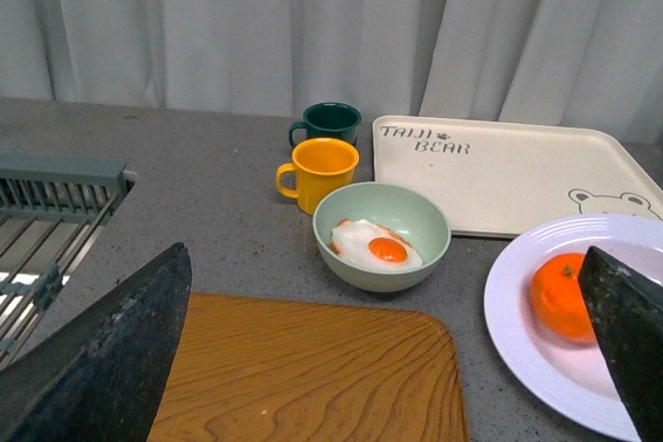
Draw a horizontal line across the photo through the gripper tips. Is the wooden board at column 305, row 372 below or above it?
The wooden board at column 305, row 372 appears below the gripper tips in the photo.

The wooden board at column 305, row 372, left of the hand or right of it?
Left!

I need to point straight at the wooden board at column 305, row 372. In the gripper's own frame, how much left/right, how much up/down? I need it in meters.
It's 0.035 m left and 0.246 m down.

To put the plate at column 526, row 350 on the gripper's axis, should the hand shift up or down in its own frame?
Move the gripper down.

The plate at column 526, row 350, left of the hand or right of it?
Right!

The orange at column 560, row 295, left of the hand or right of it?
Right!

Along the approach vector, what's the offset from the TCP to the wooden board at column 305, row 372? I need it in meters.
0.157 m from the fingertips.

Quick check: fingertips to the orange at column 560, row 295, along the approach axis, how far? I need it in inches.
8.6 in in the pointing direction.

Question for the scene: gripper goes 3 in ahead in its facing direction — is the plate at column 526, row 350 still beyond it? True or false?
true

